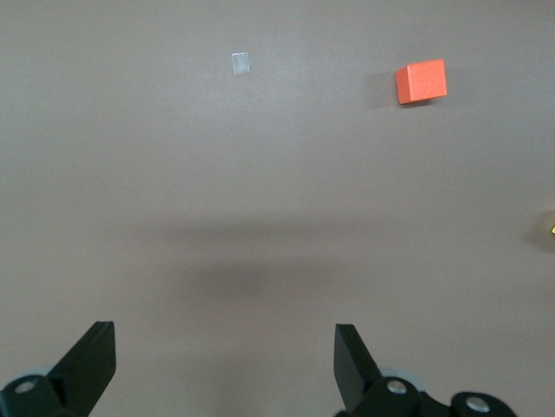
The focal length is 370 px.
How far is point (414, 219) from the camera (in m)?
0.572
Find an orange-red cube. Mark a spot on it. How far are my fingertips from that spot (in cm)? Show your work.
Where the fingertips would meet: pixel (226, 331), depth ≈ 16.4 cm
Orange-red cube: pixel (421, 80), depth ≈ 50.7 cm
Ahead = object depth - fingertip depth = 50.7 - 16.4 = 34.3 cm
Right of the fingertips ≈ 24.5 cm
Down from the fingertips ≈ -21.2 cm
Distance = √(ahead² + right² + down²) = √(34.3² + 24.5² + (-21.2)²) = 47.2 cm
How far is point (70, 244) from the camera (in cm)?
59.8
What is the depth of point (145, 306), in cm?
60.6
